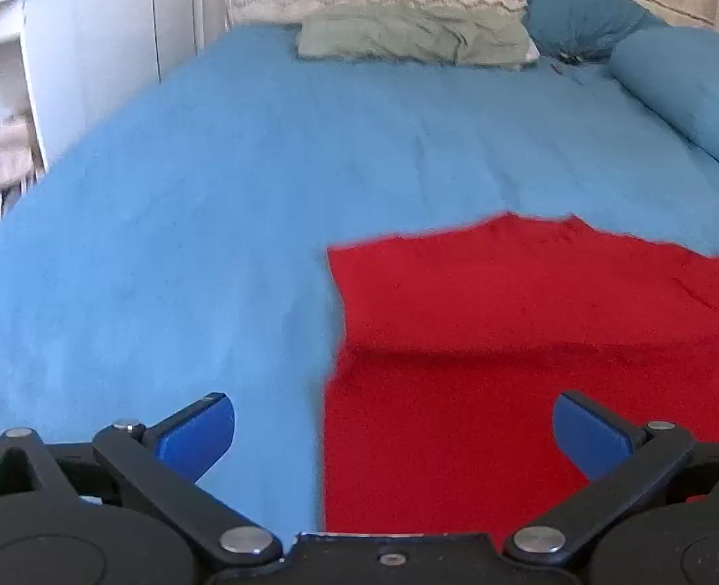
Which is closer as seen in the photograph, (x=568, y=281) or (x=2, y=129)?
(x=568, y=281)

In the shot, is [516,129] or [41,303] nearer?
[41,303]

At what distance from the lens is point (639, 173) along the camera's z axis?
668 millimetres

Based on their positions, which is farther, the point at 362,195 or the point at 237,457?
the point at 362,195

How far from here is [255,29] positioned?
126.9cm

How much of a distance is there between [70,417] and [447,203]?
0.456 meters

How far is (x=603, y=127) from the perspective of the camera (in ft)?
2.716

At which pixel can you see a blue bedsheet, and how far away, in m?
(279,193), 0.587 m

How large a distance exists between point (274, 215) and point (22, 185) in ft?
2.269

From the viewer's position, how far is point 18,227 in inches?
19.45

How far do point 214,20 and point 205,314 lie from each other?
4.353ft

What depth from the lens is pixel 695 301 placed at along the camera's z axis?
0.419 meters

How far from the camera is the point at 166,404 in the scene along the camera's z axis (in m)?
0.338

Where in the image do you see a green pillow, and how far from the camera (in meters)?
[412,32], 1.108 meters

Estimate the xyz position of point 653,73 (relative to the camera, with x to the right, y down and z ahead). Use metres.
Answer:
(0.622, -0.472, 0.852)

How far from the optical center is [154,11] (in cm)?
111.8

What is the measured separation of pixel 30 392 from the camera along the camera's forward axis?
332 millimetres

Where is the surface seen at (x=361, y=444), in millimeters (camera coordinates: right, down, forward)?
(0, 100, 317)

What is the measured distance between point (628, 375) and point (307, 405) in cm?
25.4
